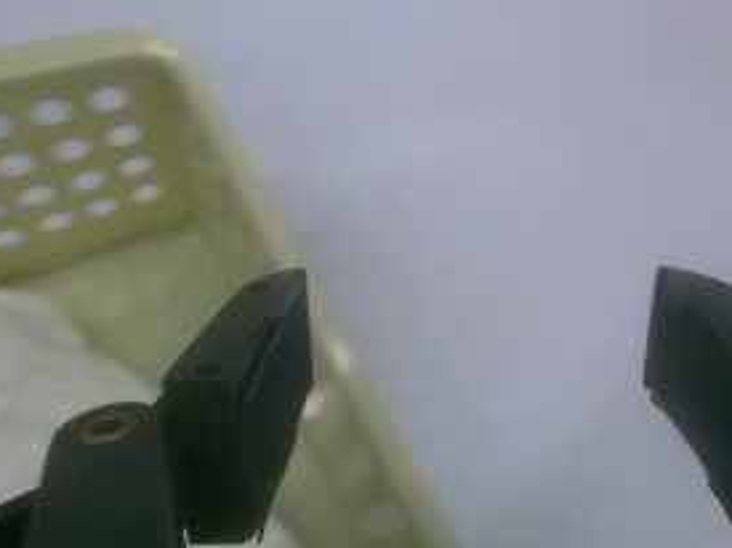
<question>Quick sanity check: pixel x=578, y=448 more than 50 centimeters out from the camera?</question>
<answer>no</answer>
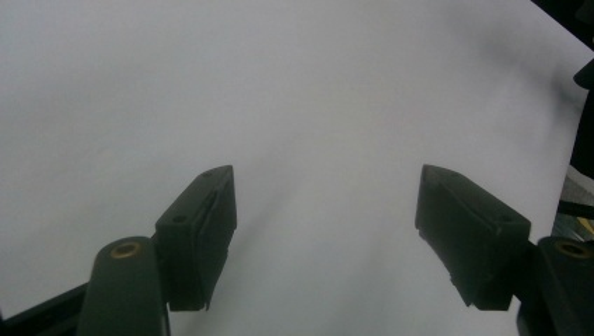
<question>Quick sanity check: pixel x=547, y=153 more than 40 centimeters out from the camera?</question>
<answer>no</answer>
